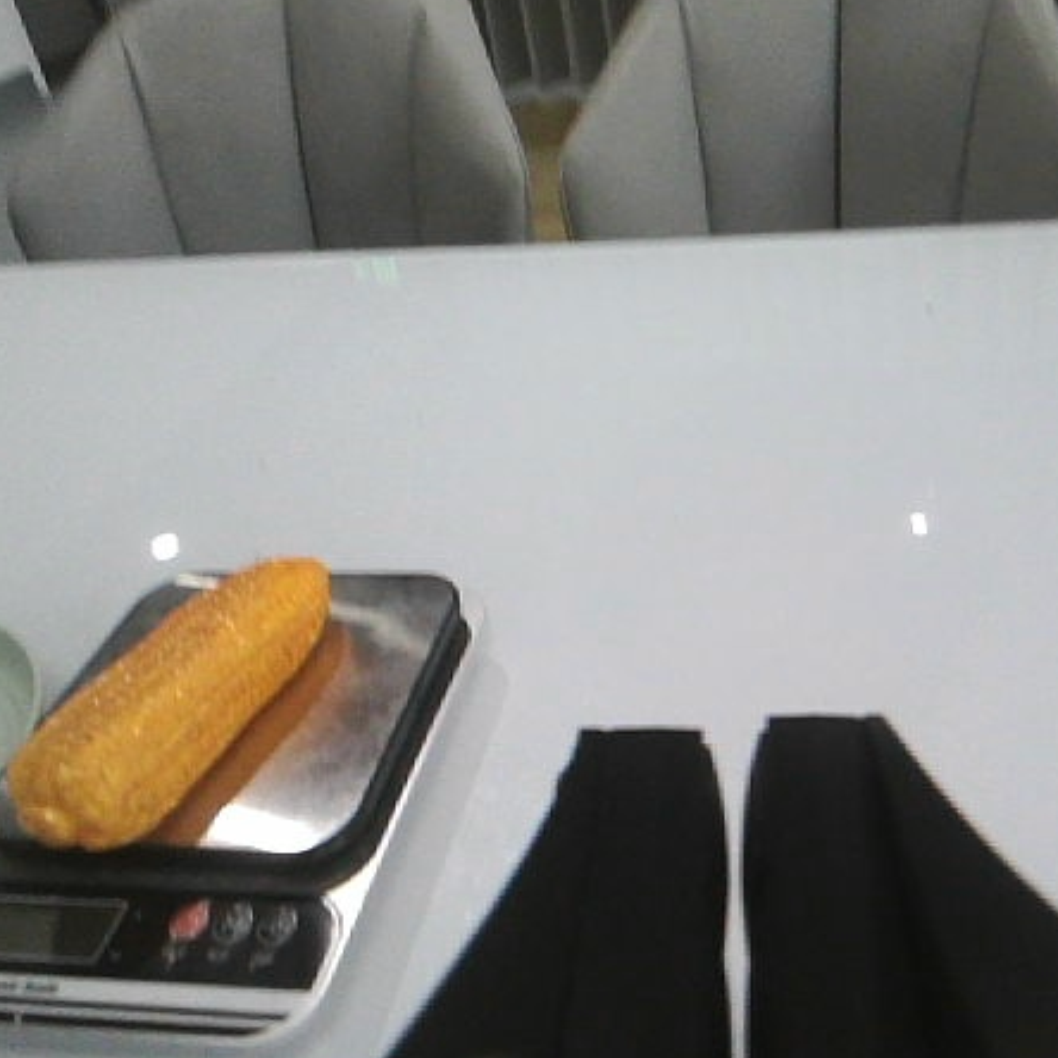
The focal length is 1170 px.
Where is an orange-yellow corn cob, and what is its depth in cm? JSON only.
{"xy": [96, 778], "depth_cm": 35.6}
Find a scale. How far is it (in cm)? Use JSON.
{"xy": [206, 930], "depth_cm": 36.2}
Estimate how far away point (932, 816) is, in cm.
9.2
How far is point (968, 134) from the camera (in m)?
1.040
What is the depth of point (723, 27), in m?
1.080
